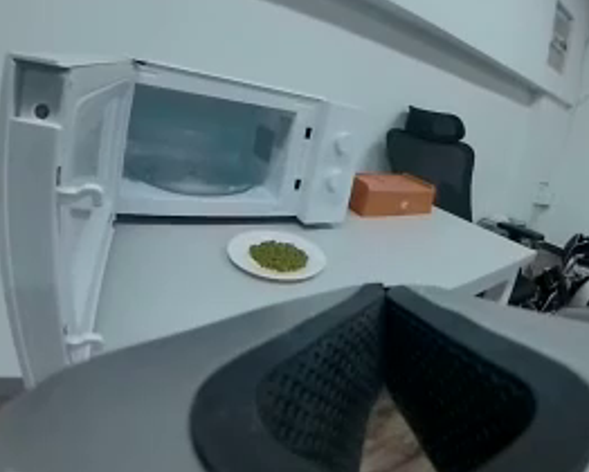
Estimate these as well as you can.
### Find the white microwave and give the pixel. Answer 'null' if you can't see it.
x=216, y=147

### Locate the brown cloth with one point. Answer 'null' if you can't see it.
null

